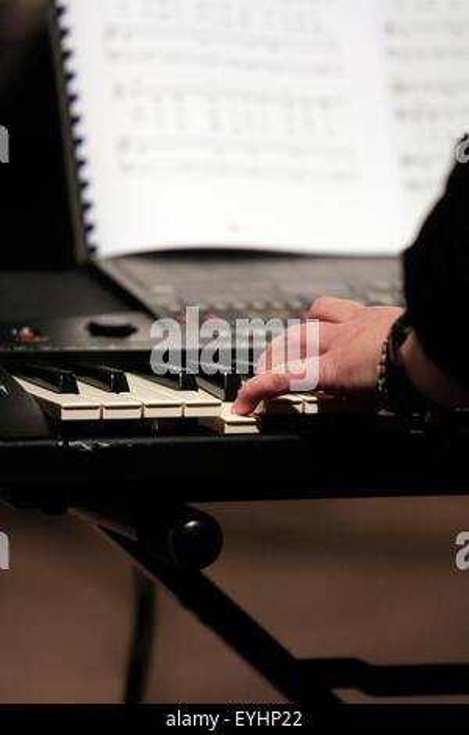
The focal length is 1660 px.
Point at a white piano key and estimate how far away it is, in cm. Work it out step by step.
Pixel: (63, 404)
Edges: (16, 379), (100, 416)
Apparent size = √((100 − 16)² + (416 − 379)²) = 92 px
Physical size ≈ 4.9 cm
Depth = focal length × physical size / apparent size = 1660 × 4.9 / 92 = 88.4 cm
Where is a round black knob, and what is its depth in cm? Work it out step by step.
Pixel: (182, 538)
Edges: (138, 532), (222, 543)
Apparent size = √((222 − 138)² + (543 − 532)²) = 85 px
Physical size ≈ 4.7 cm
Depth = focal length × physical size / apparent size = 1660 × 4.7 / 85 = 91.8 cm
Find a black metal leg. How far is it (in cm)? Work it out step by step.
Pixel: (232, 626)
Edges: (103, 529), (338, 701)
Apparent size = √((338 − 103)² + (701 − 529)²) = 291 px
Physical size ≈ 18.6 cm
Depth = focal length × physical size / apparent size = 1660 × 18.6 / 291 = 106.1 cm
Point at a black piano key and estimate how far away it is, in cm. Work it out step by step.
Pixel: (169, 377)
Edges: (132, 368), (196, 383)
Apparent size = √((196 − 132)² + (383 − 368)²) = 66 px
Physical size ≈ 3.8 cm
Depth = focal length × physical size / apparent size = 1660 × 3.8 / 66 = 95.6 cm
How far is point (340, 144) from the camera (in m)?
1.37
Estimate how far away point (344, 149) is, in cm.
136.7
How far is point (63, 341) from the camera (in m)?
1.11
